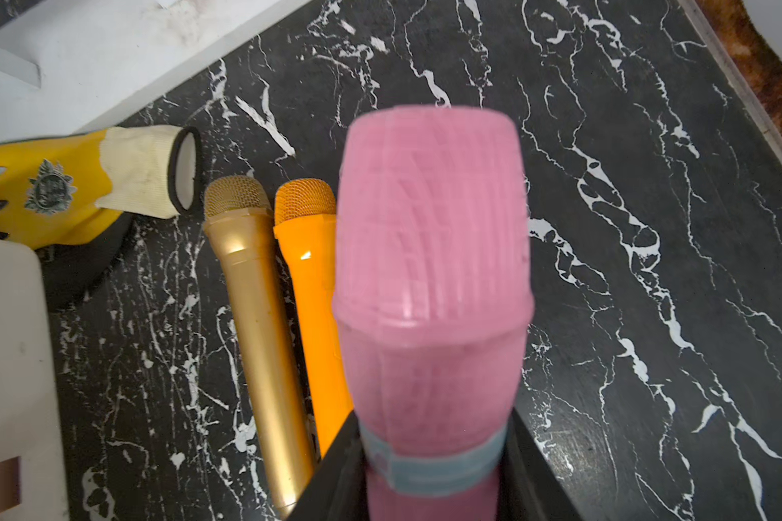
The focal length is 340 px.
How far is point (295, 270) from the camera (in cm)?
23.5
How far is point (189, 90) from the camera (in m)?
0.32
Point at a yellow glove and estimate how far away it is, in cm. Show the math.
Position in the image: (67, 186)
Endpoints: (74, 136), (90, 241)
Span in the image = sqrt((90 - 74)^2 + (241 - 136)^2) = 106 px
Physical span ≈ 8.5 cm
Distance = focal length * physical span / span in the image = 340 * 8.5 / 106 = 27.3 cm
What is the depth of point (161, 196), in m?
0.28
